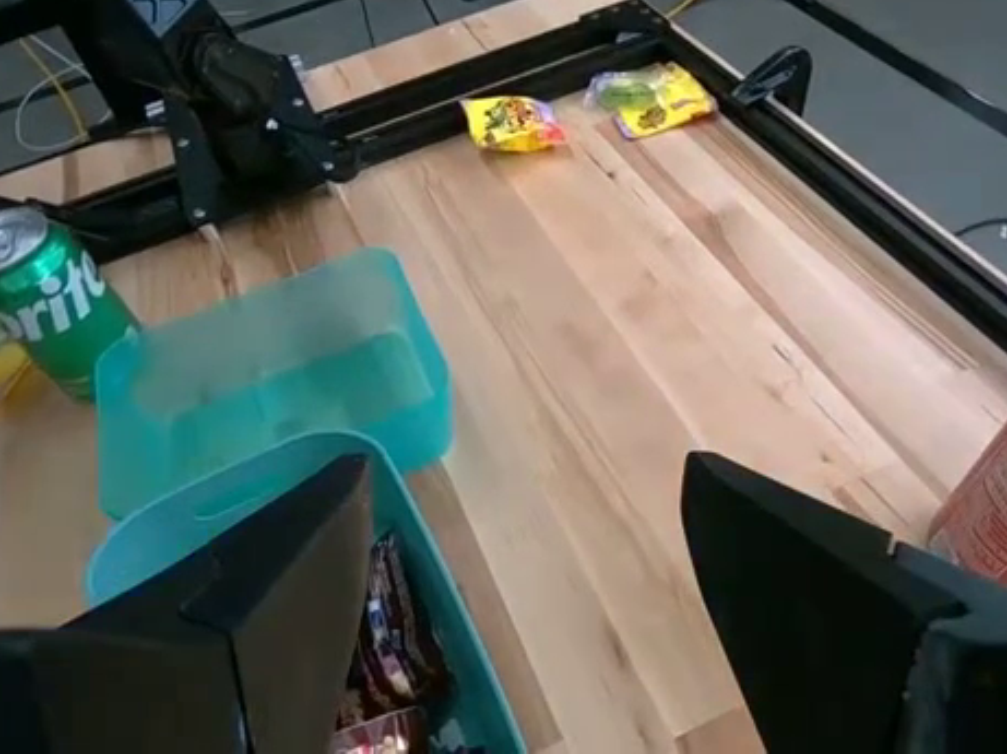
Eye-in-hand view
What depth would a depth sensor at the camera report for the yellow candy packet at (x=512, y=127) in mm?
572
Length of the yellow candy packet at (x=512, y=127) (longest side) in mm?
73
